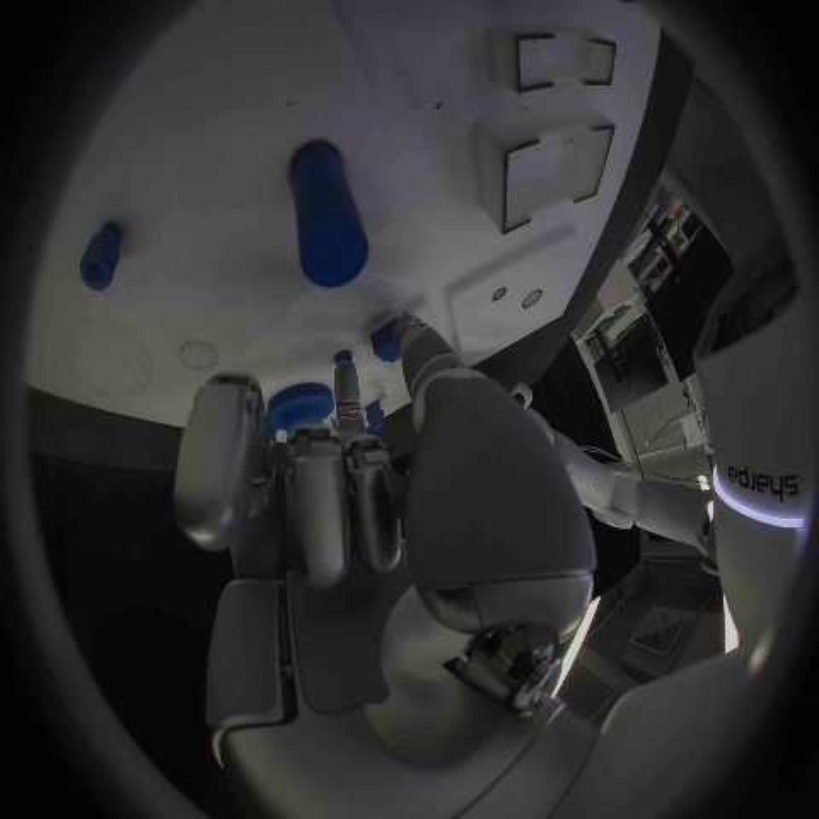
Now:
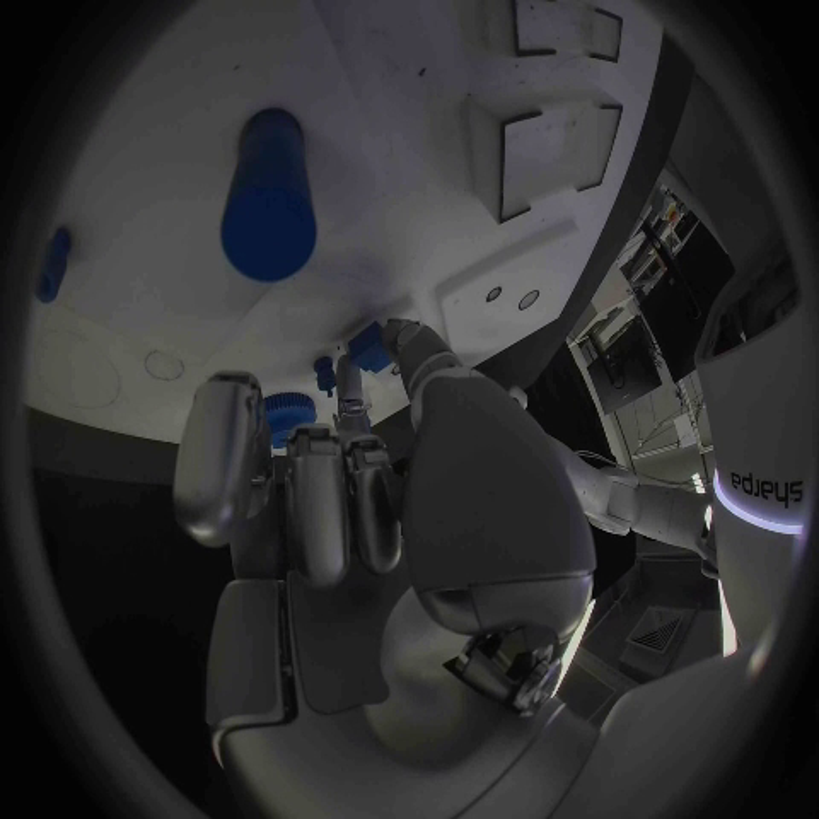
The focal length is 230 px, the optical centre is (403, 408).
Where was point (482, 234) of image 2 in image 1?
[488, 242]
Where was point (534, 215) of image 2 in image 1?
[535, 225]
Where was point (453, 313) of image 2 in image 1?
[461, 311]
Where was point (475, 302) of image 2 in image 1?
[481, 302]
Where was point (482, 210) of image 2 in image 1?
[488, 222]
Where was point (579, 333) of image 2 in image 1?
[586, 330]
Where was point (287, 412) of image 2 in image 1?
[308, 401]
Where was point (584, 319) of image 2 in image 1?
[590, 317]
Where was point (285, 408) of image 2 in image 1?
[307, 397]
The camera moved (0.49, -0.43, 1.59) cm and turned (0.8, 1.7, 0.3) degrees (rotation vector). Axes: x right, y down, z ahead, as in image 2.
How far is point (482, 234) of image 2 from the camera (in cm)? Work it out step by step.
Match in image 1: (488, 242)
Lens distortion: too large to triangulate
Depth ≈ 11.2 cm
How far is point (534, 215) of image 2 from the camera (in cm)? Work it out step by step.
Match in image 1: (535, 225)
Lens distortion: too large to triangulate
Depth ≈ 10.8 cm
